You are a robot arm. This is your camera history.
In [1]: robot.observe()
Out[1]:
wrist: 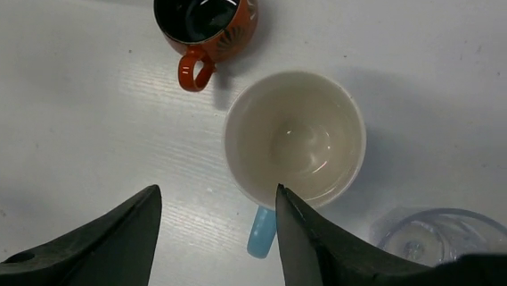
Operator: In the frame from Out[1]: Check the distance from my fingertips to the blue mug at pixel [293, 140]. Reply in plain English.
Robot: Distance from the fingertips to the blue mug at pixel [293, 140]: 6.0 inches.
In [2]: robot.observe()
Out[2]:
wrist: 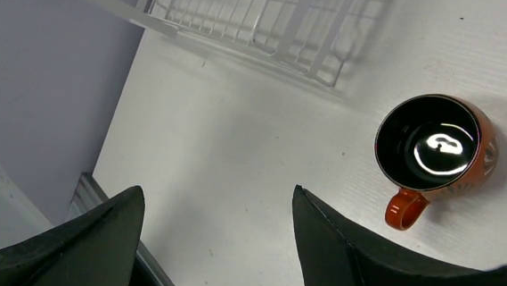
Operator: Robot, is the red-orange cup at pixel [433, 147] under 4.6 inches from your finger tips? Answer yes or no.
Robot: no
